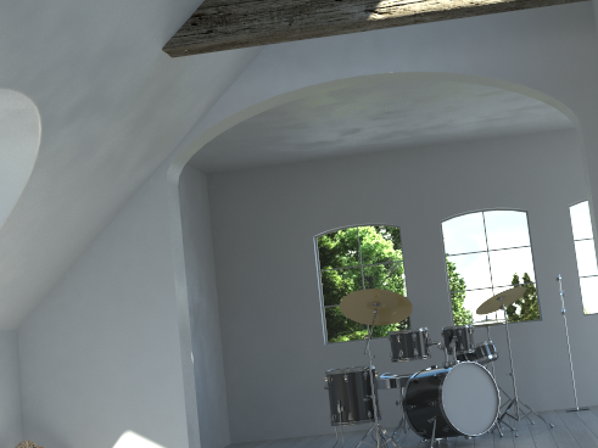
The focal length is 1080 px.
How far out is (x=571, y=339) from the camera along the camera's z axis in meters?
11.3

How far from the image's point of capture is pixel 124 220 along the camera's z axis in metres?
6.82

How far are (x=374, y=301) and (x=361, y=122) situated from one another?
177 centimetres

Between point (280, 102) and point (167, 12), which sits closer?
point (167, 12)

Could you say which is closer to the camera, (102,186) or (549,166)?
(102,186)

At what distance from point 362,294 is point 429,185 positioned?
296cm

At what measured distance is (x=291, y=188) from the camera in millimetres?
11931

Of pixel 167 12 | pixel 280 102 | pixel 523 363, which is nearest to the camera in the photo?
pixel 167 12

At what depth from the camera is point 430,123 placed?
10.4 metres

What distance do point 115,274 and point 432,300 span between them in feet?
17.8

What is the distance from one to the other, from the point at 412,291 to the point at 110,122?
6.43 meters

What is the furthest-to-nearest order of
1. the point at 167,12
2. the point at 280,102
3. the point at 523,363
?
the point at 523,363 > the point at 280,102 > the point at 167,12

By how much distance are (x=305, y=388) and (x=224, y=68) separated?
19.5 feet

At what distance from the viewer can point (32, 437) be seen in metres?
6.80

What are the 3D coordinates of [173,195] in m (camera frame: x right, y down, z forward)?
(-0.79, -0.18, 6.92)

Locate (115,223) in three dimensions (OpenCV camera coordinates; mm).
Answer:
(-1139, -7, 6824)

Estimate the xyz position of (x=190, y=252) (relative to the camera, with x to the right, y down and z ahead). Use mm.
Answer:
(-1092, 285, 11084)

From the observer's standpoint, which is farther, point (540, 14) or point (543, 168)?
point (543, 168)

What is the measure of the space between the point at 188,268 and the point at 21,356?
163 inches

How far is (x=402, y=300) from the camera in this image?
9069 millimetres

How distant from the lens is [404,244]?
11669 mm

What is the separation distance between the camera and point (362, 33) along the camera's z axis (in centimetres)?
666

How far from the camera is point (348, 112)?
30.9ft
